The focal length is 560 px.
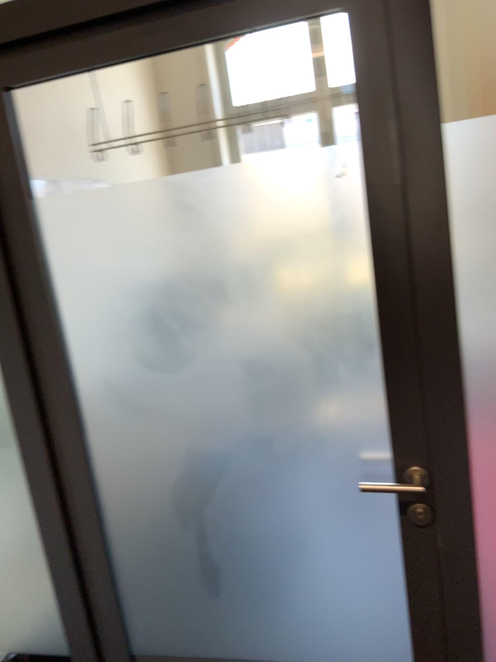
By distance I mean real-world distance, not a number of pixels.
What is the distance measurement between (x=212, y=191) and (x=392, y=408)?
61 centimetres

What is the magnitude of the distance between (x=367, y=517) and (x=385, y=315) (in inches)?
18.9

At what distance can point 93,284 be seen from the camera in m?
1.31

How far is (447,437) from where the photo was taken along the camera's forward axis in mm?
1154

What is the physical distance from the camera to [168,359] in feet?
4.30

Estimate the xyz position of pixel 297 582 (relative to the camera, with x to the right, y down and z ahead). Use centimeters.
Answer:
(12, 63, 136)

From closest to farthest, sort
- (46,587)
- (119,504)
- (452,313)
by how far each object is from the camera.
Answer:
(452,313) → (119,504) → (46,587)

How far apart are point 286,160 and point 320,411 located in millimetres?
553

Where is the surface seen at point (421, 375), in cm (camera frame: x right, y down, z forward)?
(36, 11, 115)

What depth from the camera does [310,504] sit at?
1310 millimetres

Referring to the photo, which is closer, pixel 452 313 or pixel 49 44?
pixel 452 313

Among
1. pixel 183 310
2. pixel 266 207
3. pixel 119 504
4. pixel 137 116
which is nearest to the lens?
pixel 266 207

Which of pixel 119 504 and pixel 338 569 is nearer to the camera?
pixel 338 569

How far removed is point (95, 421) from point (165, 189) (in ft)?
1.97

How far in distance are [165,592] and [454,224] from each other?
1.15 meters

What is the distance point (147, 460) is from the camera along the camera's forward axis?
138 cm

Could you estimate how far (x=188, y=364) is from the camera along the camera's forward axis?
1302mm

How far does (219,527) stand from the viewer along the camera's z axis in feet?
4.52

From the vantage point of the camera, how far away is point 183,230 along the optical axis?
1.24m

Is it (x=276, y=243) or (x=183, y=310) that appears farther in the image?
(x=183, y=310)

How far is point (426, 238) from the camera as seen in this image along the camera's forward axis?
3.54ft

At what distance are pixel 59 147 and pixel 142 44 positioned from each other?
230 cm

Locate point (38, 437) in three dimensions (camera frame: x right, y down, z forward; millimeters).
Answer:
(-521, 283, 1390)
